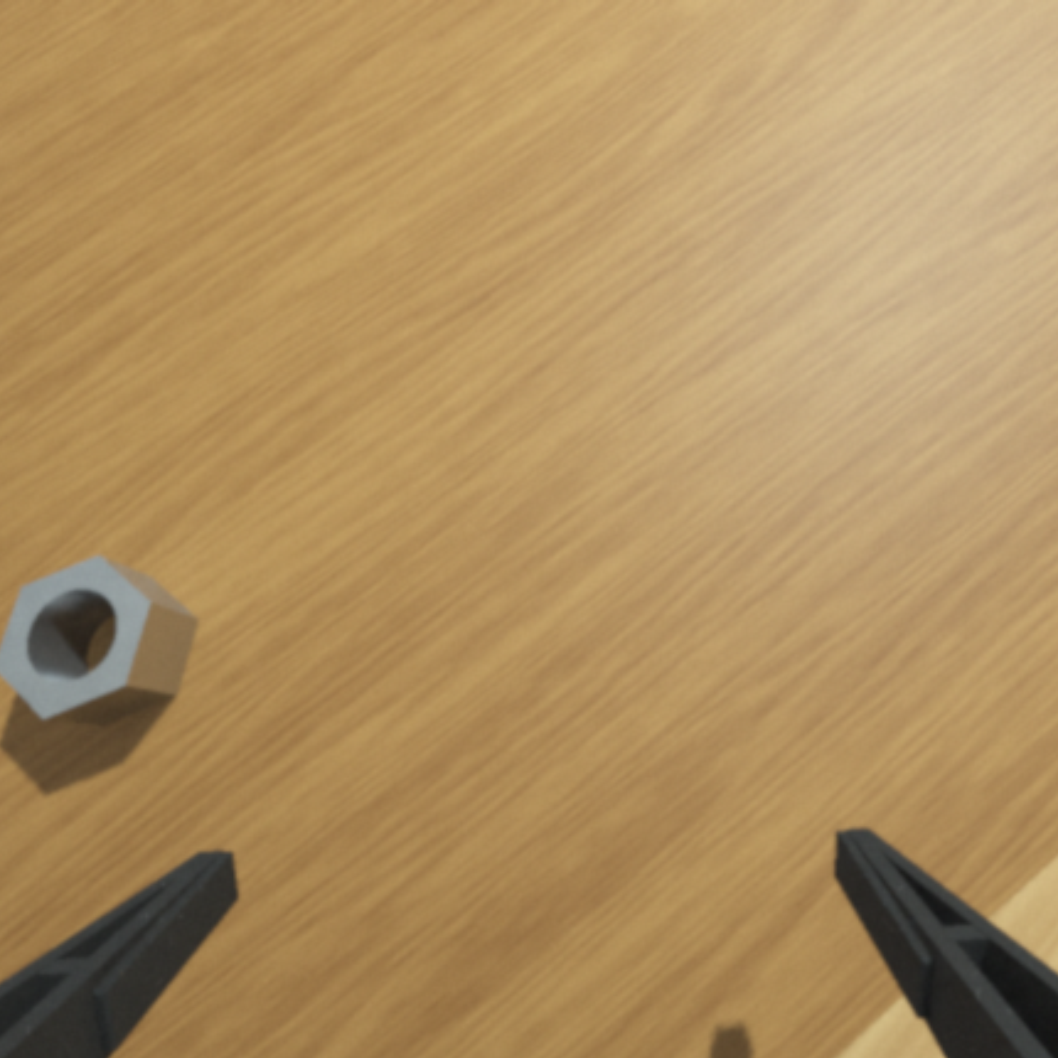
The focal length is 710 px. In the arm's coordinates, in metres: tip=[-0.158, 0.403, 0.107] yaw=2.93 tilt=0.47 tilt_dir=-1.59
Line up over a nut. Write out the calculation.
Nut: at (70, 628)
Spot straight below the gripper: (573, 843)
Gap right in the picture ≈ -0.117 m
Gap up in the picture ≈ 0.051 m
Picture right, in the arm's axes = (cos(yaw), sin(yaw)) = (cos(2.93), sin(2.93)) = (-0.978, 0.210)
Picture up, in the arm's axes = (-sin(yaw), cos(yaw)) = (-0.210, -0.978)
Move = gap right · picture right + gap up · picture up = -0.117 · (-0.978, 0.210) + 0.051 · (-0.210, -0.978) = (0.104, -0.074) m
Target = tip + move = (-0.158, 0.403) + (0.104, -0.074) = (-0.054, 0.329) m
Distance to move = √(0.104² + (-0.074)²) = 0.128 m
Already lined up (within 0.02 m)? 0.128 ≥ 0.02, so no
